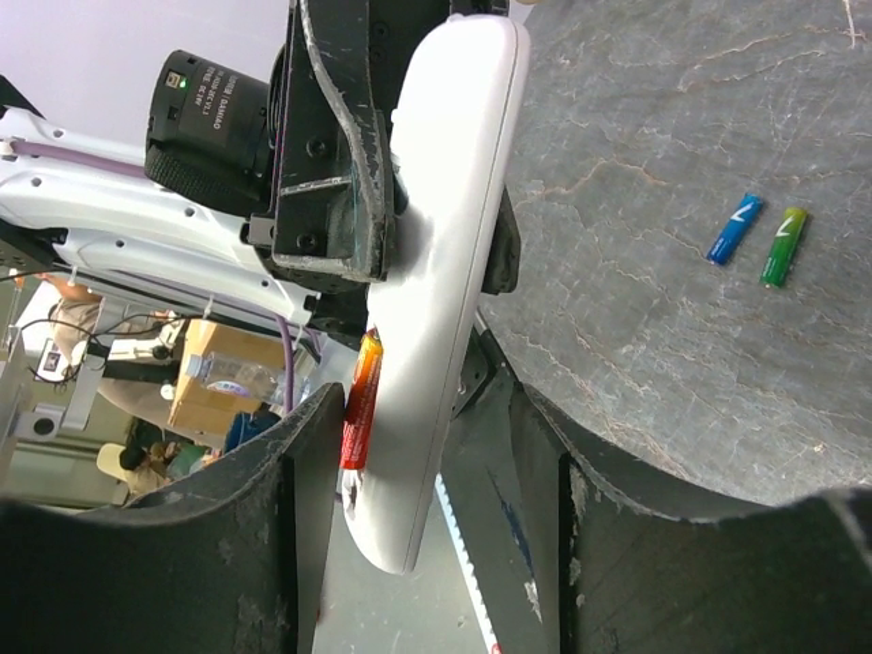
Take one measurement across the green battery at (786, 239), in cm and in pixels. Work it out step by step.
Physical size ≈ 4.2 cm
Endpoints: (770, 284), (798, 209)
Size in the image = √((798 - 770)² + (284 - 209)²) = 80 px
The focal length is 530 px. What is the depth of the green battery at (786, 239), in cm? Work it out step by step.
Distance from the camera = focal length × physical size / size in the image = 530 × 4.2 / 80 = 27.8 cm
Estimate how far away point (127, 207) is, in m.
0.319
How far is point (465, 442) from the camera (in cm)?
46.7
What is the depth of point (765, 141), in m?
0.313
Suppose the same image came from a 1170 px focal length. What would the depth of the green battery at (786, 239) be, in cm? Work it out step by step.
Distance from the camera = focal length × physical size / size in the image = 1170 × 4.2 / 80 = 61.4 cm
